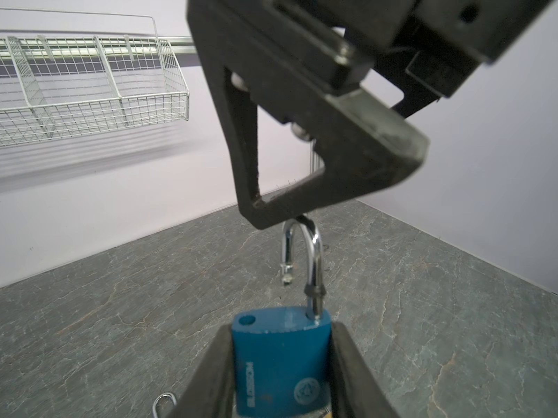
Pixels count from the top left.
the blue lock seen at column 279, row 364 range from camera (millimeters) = 83
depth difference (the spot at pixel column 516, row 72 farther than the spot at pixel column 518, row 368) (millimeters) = 97
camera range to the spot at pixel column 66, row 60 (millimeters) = 419
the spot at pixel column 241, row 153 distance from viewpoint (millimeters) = 81
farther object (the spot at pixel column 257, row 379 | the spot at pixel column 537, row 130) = spot at pixel column 537, row 130
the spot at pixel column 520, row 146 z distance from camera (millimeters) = 420
